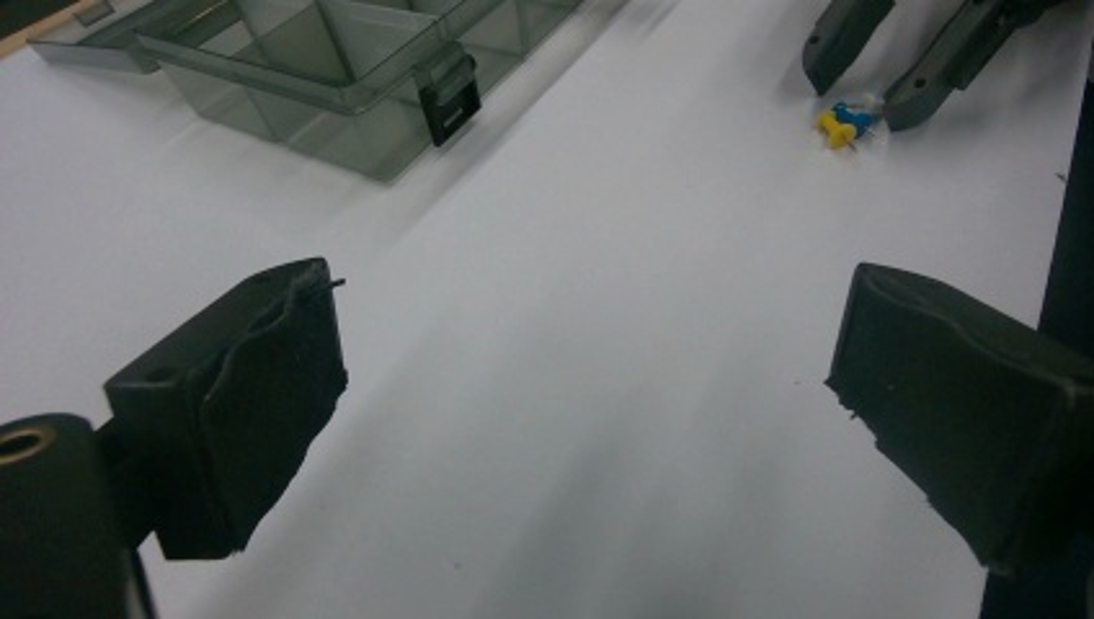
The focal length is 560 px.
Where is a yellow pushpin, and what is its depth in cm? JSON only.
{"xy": [842, 132], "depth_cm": 19.5}
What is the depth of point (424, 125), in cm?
21.3
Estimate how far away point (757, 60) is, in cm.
23.6
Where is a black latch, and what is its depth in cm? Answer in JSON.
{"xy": [445, 83], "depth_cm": 20.2}
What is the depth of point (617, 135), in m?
0.216
